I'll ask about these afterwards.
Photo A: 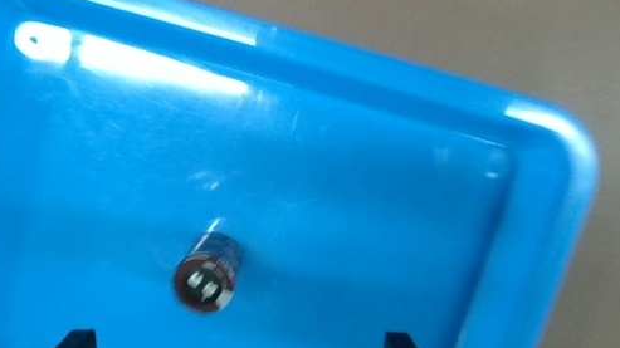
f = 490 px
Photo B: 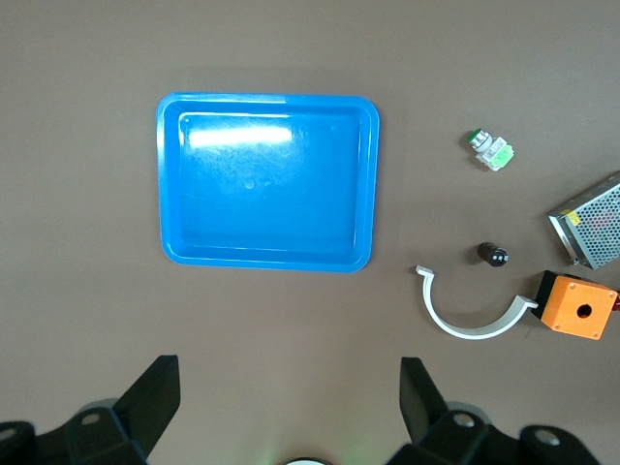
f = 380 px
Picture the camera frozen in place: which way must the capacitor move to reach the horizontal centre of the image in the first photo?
right

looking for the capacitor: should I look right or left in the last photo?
right

